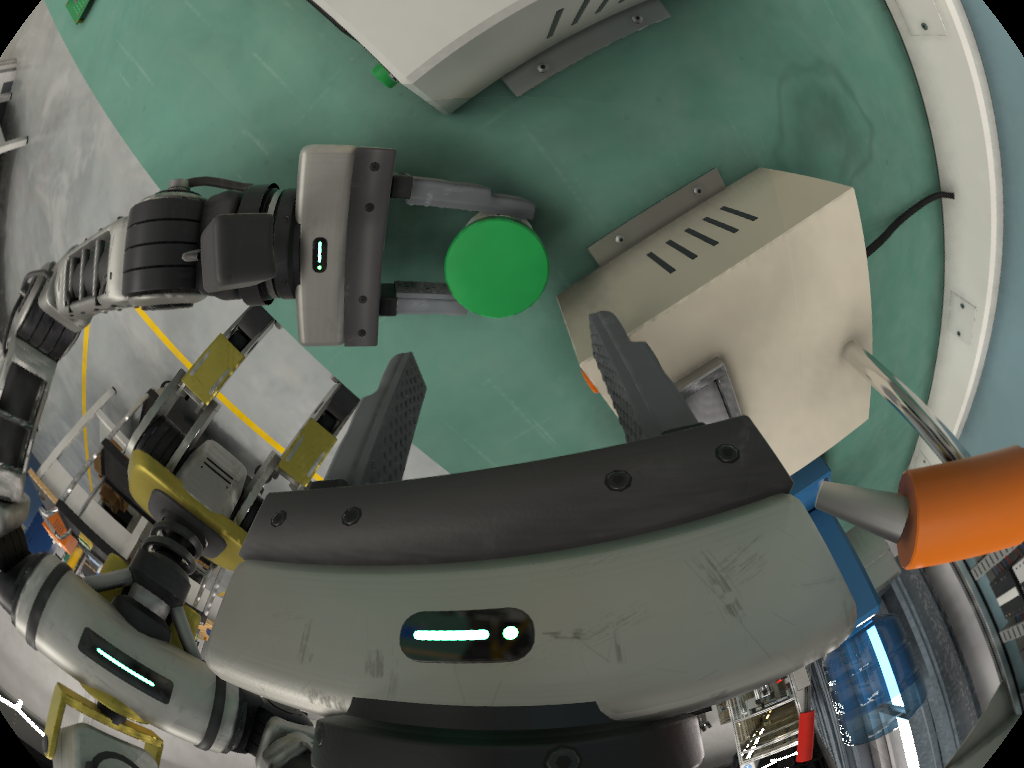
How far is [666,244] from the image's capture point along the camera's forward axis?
0.21m

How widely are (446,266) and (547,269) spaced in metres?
0.05

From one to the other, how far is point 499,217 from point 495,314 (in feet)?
0.18

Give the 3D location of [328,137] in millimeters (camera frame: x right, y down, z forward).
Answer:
(-128, -172, 192)

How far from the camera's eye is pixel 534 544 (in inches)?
2.05

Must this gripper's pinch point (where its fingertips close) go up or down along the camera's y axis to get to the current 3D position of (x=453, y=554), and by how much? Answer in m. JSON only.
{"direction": "down", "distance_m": 0.040}

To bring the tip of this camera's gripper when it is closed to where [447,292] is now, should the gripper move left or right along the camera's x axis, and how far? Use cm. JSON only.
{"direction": "left", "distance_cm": 3.5}

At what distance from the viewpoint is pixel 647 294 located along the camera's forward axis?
0.19 meters

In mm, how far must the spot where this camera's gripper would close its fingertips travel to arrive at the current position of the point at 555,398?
177

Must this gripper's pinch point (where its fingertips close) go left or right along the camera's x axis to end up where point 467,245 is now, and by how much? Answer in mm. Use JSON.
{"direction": "left", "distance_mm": 19}

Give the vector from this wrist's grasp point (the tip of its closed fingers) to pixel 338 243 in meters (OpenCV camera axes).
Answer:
(-0.083, -0.057, 0.008)

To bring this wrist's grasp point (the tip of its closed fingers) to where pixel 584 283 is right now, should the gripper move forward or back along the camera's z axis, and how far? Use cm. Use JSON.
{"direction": "forward", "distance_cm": 9.8}

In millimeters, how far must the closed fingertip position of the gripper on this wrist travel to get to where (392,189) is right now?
104

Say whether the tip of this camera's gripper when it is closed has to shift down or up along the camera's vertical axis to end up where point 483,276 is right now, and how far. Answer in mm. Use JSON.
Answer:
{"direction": "up", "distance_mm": 44}

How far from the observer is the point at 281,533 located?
0.204 ft

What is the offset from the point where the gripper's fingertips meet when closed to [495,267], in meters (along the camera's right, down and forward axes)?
(-0.005, -0.048, 0.033)

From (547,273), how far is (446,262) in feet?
0.18

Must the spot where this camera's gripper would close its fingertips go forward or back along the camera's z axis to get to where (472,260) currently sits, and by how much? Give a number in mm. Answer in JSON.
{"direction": "forward", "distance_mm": 31}

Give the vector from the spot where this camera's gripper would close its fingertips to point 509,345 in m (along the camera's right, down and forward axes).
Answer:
(0.002, -0.017, 0.139)

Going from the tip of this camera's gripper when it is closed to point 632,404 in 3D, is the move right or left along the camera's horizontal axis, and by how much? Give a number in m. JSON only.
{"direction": "right", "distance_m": 0.036}
